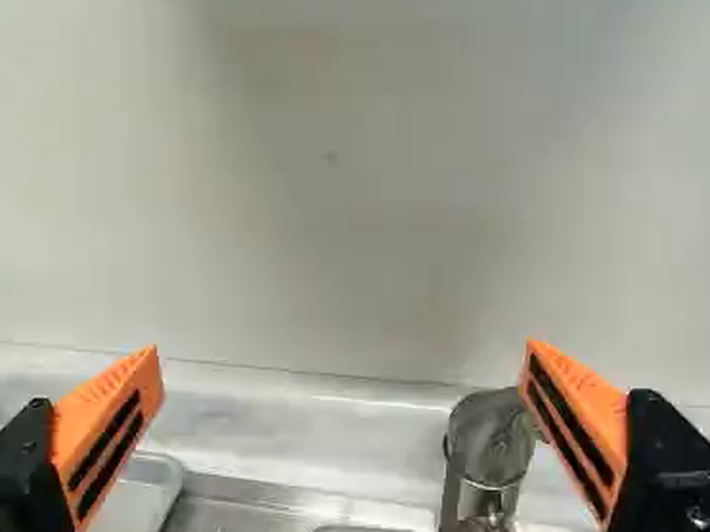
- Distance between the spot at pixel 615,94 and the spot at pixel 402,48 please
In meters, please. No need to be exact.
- 0.12 m
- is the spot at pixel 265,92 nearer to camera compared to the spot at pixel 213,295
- Yep
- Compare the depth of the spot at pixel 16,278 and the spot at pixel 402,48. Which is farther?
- The spot at pixel 16,278
